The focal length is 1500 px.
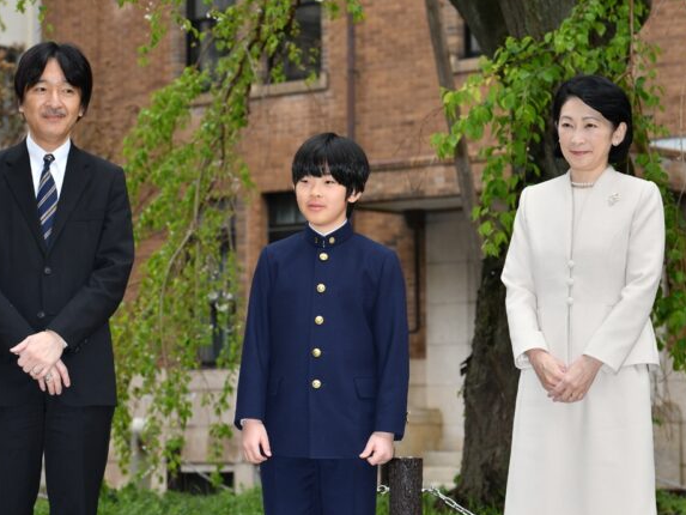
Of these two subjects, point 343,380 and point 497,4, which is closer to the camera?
point 343,380

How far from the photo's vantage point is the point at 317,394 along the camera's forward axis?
16.6ft

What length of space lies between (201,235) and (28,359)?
5904 millimetres

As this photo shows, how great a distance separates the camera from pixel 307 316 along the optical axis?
5.14 meters

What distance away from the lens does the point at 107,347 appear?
518 cm

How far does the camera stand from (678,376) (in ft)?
51.4

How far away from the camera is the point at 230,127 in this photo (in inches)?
431

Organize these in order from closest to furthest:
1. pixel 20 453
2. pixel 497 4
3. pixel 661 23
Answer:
pixel 20 453 < pixel 497 4 < pixel 661 23

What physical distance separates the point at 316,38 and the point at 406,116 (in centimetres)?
181

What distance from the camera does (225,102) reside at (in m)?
11.0

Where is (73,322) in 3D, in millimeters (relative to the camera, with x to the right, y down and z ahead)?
(-892, 216, 4948)

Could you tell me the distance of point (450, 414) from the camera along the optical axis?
17389 millimetres

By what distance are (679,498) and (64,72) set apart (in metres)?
8.75

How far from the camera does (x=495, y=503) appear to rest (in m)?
9.93

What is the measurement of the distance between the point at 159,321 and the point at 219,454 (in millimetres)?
1294

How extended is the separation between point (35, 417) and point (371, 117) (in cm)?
1337

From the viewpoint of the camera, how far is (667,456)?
15.5 m

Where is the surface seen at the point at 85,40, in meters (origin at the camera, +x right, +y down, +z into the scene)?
(-3.54, -2.99, 20.56)

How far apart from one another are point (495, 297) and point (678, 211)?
7.60 feet

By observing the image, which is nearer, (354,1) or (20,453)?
(20,453)

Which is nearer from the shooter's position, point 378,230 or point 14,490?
point 14,490

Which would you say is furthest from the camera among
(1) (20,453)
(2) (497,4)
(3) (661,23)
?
(3) (661,23)

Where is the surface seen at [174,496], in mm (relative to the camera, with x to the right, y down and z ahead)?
(-1387, 1963, 12296)
